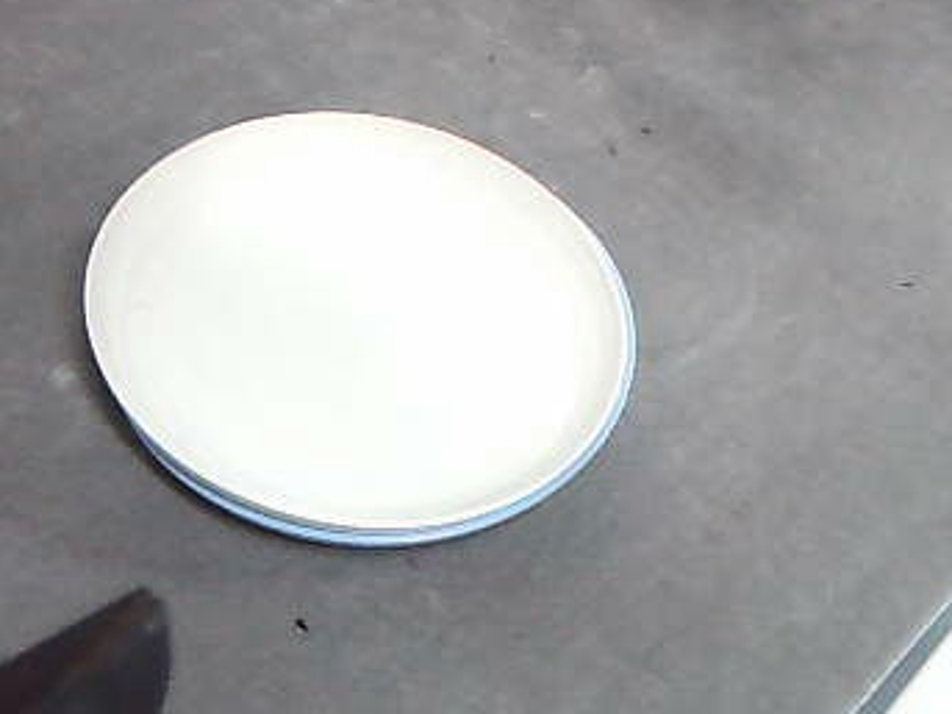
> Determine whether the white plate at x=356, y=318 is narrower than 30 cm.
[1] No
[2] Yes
2
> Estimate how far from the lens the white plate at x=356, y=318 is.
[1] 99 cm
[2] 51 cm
2
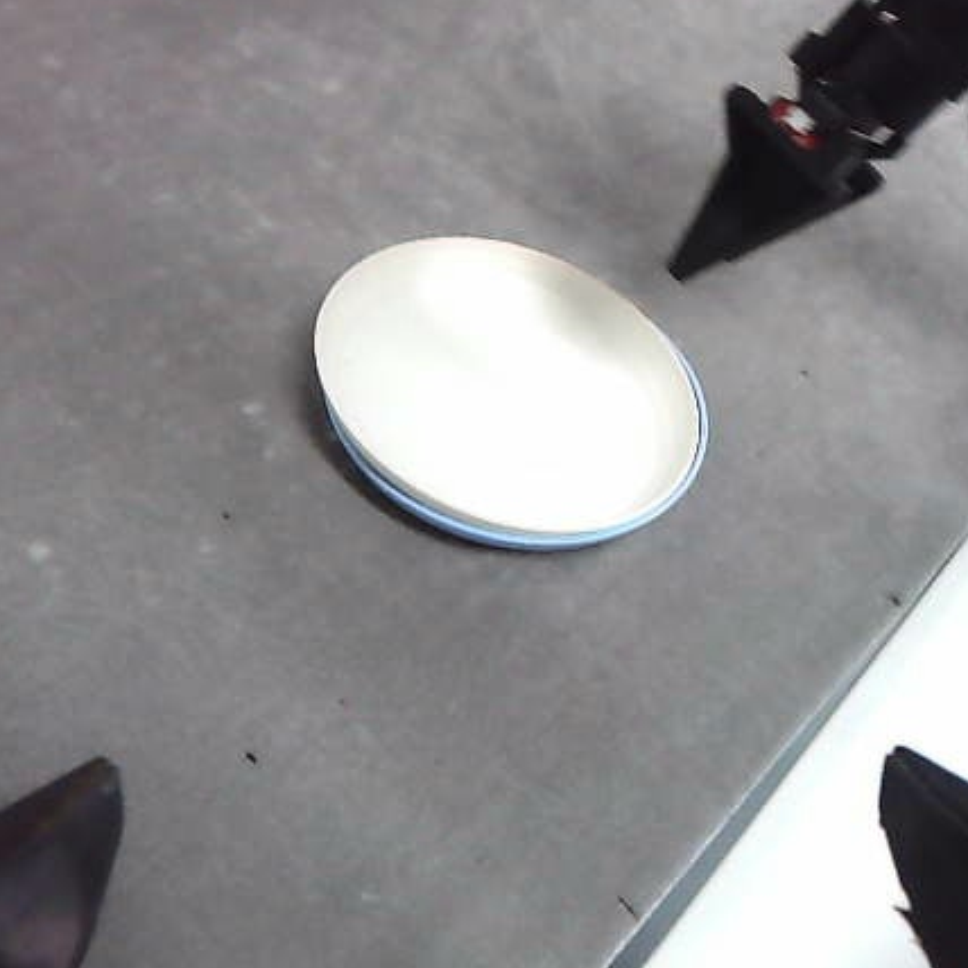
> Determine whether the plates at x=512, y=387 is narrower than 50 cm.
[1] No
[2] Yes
2
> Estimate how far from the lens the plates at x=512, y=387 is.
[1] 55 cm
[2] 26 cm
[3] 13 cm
1
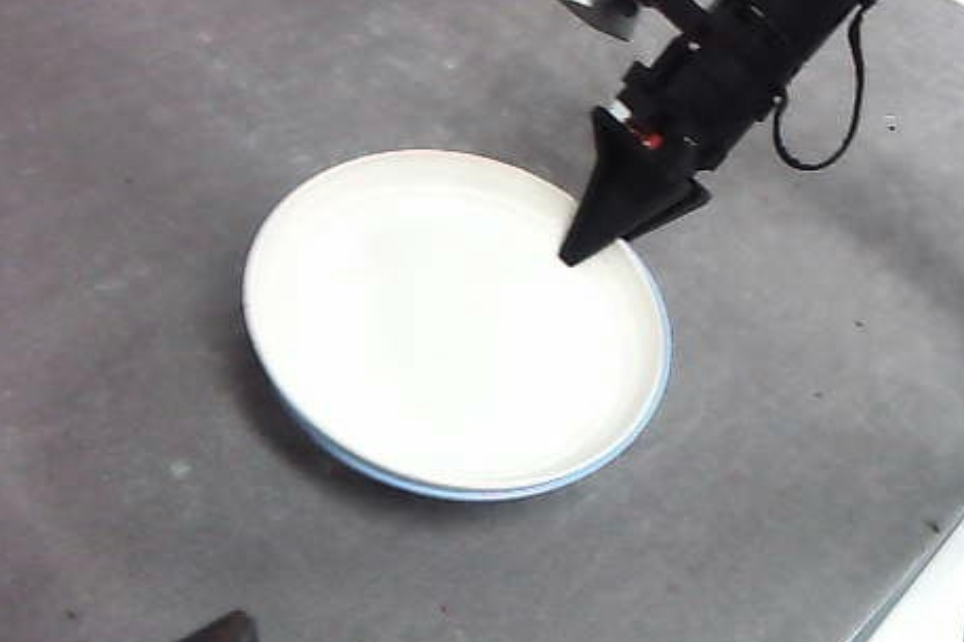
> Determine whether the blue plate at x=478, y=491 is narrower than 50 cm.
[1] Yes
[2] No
1
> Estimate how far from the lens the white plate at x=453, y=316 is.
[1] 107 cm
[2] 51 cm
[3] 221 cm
2
